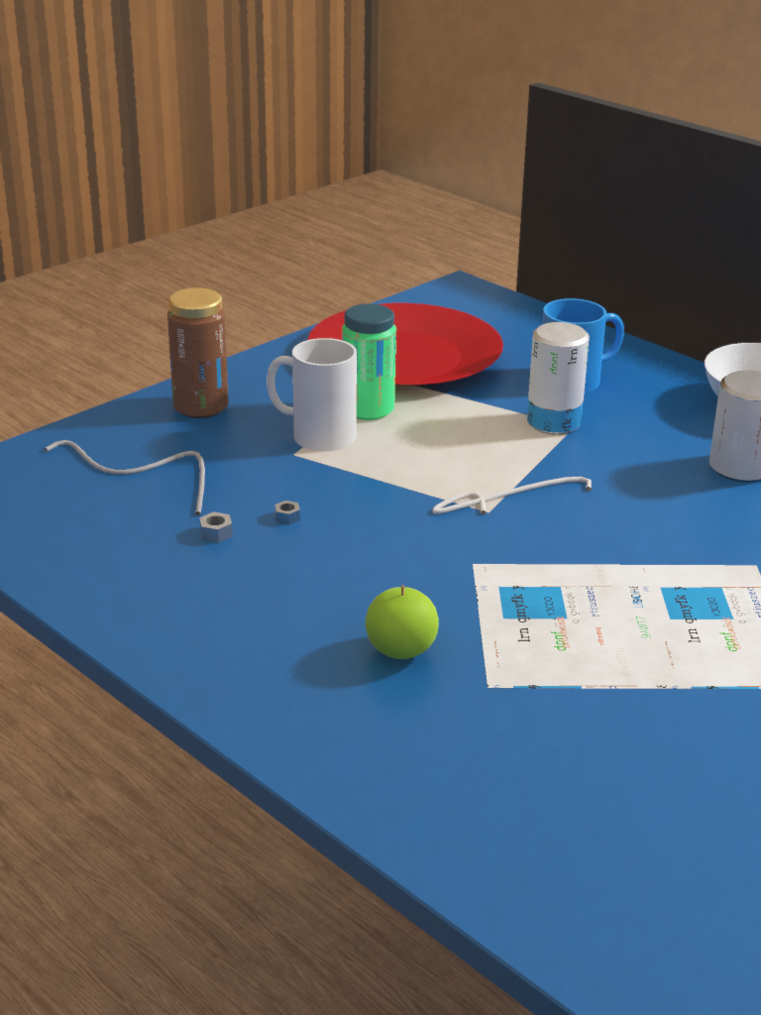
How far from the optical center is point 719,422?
5.621 feet

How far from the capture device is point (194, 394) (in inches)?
71.69

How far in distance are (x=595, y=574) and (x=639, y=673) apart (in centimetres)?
17.0

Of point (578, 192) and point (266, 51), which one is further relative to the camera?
point (266, 51)

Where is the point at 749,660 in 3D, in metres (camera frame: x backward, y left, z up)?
(-1.432, -0.351, -0.145)

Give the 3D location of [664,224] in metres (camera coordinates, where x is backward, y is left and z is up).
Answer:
(-2.157, -0.406, 0.405)

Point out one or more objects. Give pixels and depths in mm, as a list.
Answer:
- mug [320, 393]: 1737 mm
- jar [373, 358]: 1797 mm

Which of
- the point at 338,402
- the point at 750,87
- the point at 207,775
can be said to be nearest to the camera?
the point at 338,402

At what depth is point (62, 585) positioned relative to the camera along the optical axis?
5.006 feet

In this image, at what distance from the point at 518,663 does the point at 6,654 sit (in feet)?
5.537

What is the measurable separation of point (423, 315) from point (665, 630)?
75.5 cm

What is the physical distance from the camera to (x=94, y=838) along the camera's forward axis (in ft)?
8.048

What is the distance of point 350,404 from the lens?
5.783 ft

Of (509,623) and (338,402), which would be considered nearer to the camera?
(509,623)

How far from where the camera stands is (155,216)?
4770 mm

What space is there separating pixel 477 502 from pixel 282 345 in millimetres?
480

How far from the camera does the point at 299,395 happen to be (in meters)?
1.754

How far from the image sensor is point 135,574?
154.5cm
